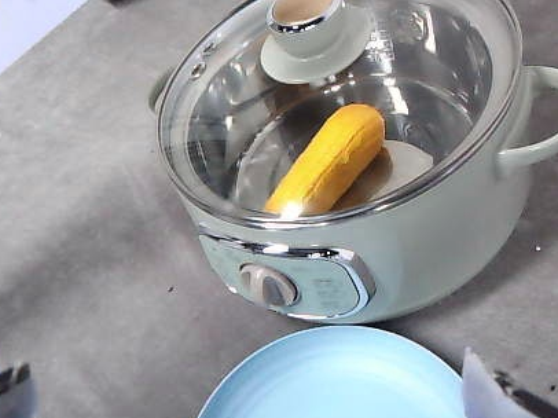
(1) After a quarter turn clockwise of the image, which of the lid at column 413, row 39 or the corn lies closer to the left edge?
Solution: the corn
(2) If the items were numbered upward starting from the bottom of the picture, which of the corn or the lid gets the larger number?
Solution: the lid
